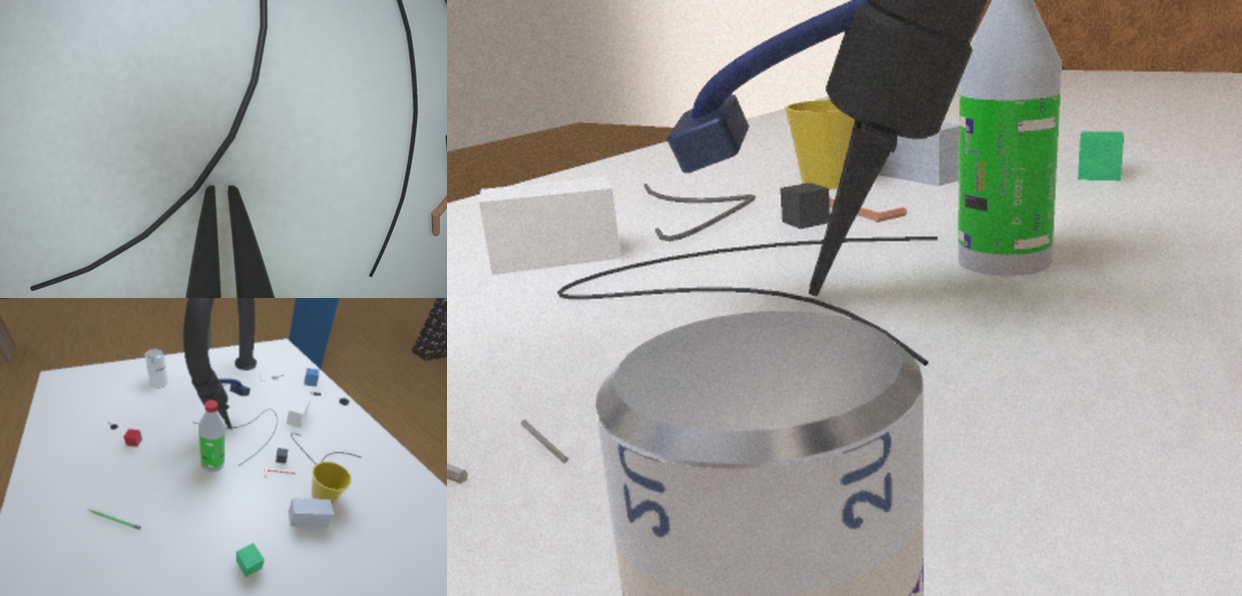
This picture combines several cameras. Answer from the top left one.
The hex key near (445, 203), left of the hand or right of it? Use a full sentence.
From the hand's current position, the hex key near (445, 203) is to the right.
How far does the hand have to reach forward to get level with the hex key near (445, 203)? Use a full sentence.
Projected onto the approach axis, the distance from the fingertips to the hex key near (445, 203) comes to 0.3 inches.
